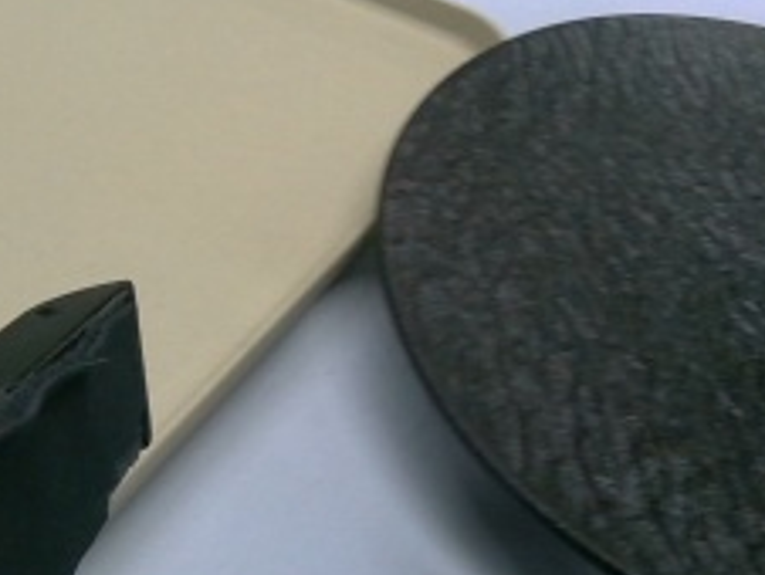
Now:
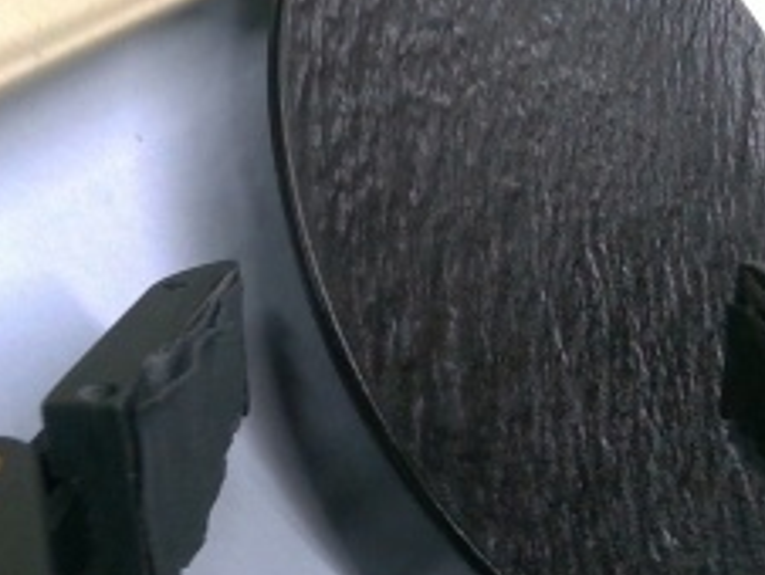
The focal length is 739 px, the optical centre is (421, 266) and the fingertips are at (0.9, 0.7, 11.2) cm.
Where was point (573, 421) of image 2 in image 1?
[764, 468]
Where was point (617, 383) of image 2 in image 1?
out of view
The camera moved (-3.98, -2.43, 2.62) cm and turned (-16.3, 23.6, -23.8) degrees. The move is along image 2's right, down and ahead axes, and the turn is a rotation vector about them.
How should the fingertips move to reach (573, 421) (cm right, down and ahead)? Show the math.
Same point in image 1: (764, 468)
Lens distortion: small
Corrected for the turn = (764, 468) rotated by (16.3, -23.6, 23.8) degrees = (382, 296)
Parallax in x = 382 - 573 = -191 px
Pixels from centre = 382 - 421 = -39 px
Depth = (focal length * move right - pixels from centre * move ahead) / parallax = (739 * (-3.98) - (-39) * 2.62) / (-191) = (-2941.22 - (-102.18)) / (-191) = -2839.04 / (-191) = 14.9 cm
Right of the camera = (x - centre x) * depth / focal length = (573 - 421) * 14.9 / 739 = 3.1 cm
Down from the camera = (y - centre y) * depth / focal length = (421 - 266) * 14.9 / 739 = 3.1 cm
Offset = (right, down, depth) - fingertips = (3.1, 3.1, 14.9) - (0.9, 0.7, 11.2) = (2.2, 2.4, 3.7) cm
Would the fingertips close on that exact spot? no
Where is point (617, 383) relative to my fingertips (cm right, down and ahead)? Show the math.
Same point in image 1: out of view, so can't triangulate
Depth: about 16.7 cm
Right of the camera = (x - centre x) * depth / focal length = (617 - 421) * 16.7 / 739 = 4.4 cm
Down from the camera = (y - centre y) * depth / focal length = (383 - 266) * 16.7 / 739 = 2.6 cm
Offset = (right, down, depth) - fingertips = (4.4, 2.6, 16.7) - (0.9, 0.7, 11.2) = (3.5, 1.9, 5.5) cm
Would the fingertips close on that exact spot? no
